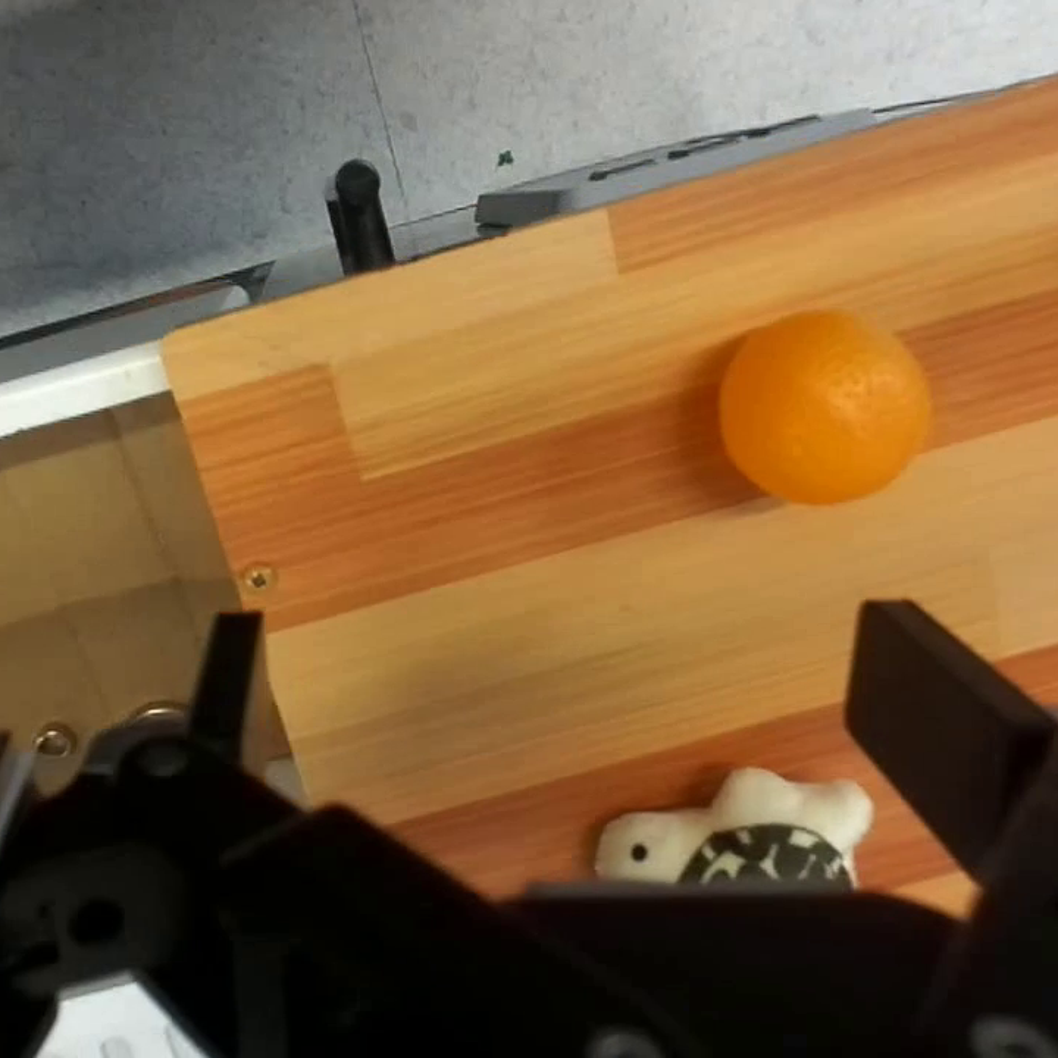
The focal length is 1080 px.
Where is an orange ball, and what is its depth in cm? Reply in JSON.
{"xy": [825, 406], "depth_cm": 22.7}
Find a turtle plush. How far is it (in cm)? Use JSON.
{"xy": [778, 832], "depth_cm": 26.7}
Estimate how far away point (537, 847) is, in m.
0.300
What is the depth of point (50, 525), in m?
0.362
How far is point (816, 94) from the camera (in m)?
0.783
